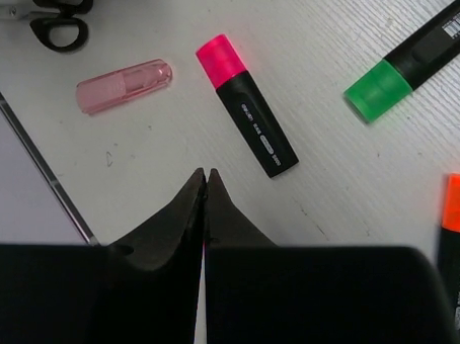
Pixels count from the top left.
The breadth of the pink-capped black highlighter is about 0.026 meters.
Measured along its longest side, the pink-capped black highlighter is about 0.104 meters.
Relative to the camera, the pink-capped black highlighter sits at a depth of 0.273 meters.
